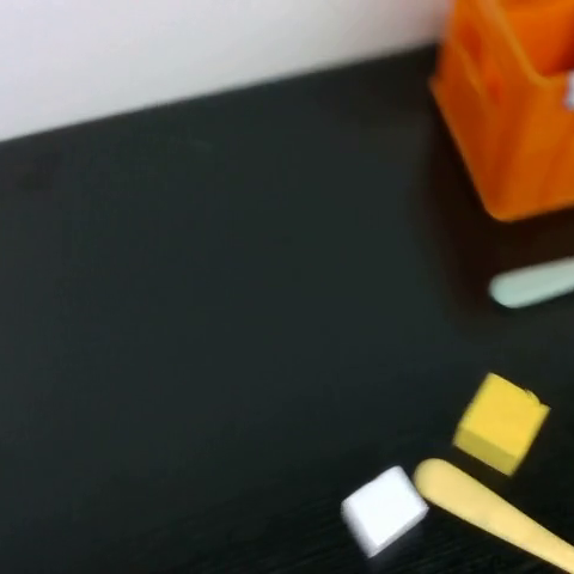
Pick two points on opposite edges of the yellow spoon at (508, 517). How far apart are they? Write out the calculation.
Real size ≈ 1.8 cm
Opposite edges: (498, 537), (515, 507)
Apparent size = √((515 - 498)² + (537 - 507)²) = 34 px
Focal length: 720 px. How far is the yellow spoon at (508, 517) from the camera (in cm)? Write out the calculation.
Depth = focal length · real size / apparent size = 720 · 1.8 / 34 = 38.1 cm
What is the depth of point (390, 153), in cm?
50.1
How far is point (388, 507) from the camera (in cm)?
37.2
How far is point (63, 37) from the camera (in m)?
0.467
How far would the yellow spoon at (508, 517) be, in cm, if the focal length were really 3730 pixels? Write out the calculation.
Depth = focal length · real size / apparent size = 3730 · 1.8 / 34 = 197.5 cm
